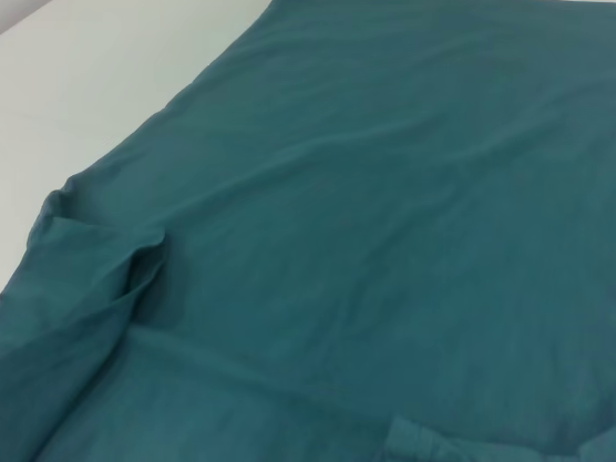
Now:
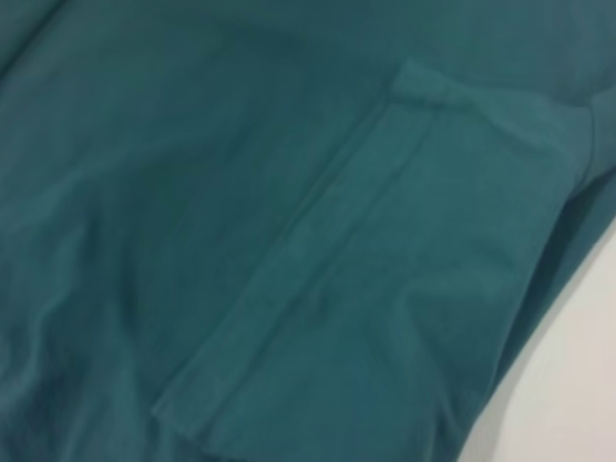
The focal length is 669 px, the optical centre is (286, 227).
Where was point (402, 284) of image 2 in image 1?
out of view
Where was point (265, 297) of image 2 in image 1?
out of view
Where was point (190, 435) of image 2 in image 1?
out of view
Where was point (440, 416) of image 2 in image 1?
out of view
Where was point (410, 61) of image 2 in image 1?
[398, 416]
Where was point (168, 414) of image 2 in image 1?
out of view
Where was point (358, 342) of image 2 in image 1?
out of view
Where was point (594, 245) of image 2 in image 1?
out of view
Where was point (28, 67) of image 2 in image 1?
[49, 452]
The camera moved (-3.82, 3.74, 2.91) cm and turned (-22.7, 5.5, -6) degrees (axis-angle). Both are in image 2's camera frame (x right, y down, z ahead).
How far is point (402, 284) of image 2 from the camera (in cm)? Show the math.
Match in image 1: out of view, so can't triangulate
Depth ≈ 26.3 cm
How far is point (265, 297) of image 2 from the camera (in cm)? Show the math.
Match in image 1: out of view, so can't triangulate
Depth ≈ 26.6 cm
